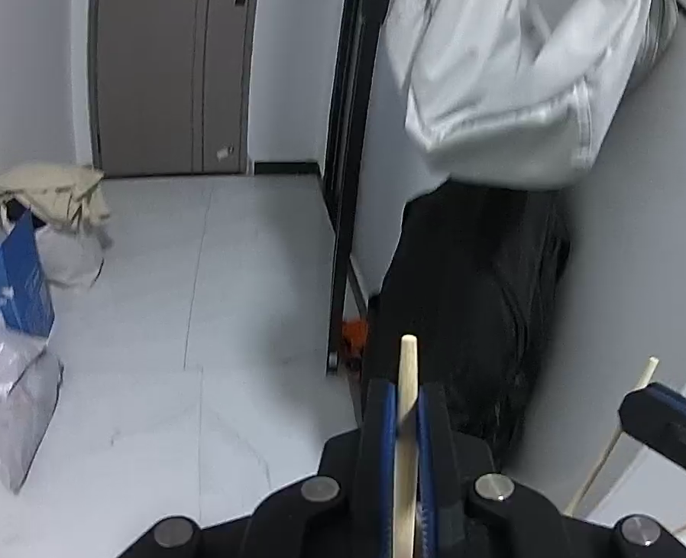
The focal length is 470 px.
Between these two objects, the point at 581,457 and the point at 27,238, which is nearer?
the point at 581,457

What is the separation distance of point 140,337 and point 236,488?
58.6 cm

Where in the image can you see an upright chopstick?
(404,527)

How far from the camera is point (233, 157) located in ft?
7.846

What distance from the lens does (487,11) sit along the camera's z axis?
33.9 centimetres

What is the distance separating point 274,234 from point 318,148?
0.758 metres

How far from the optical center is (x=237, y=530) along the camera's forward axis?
7.4 cm

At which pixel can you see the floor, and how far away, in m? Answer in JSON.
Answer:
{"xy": [160, 374], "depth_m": 1.188}

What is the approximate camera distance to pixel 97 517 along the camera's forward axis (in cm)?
80.8

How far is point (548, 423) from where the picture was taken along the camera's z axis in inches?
20.43

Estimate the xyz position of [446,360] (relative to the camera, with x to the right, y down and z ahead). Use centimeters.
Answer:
(10.8, 8.6, 48.2)

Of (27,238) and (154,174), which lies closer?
(27,238)

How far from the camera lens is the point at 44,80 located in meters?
1.611

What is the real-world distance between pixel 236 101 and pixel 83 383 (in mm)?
1618

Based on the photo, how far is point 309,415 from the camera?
44.06 inches

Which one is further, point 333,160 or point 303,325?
point 333,160

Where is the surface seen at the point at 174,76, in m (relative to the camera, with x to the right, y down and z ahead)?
(-0.865, -0.995, 2.096)

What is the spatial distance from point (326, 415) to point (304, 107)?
169.7 cm

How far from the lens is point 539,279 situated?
0.441 metres
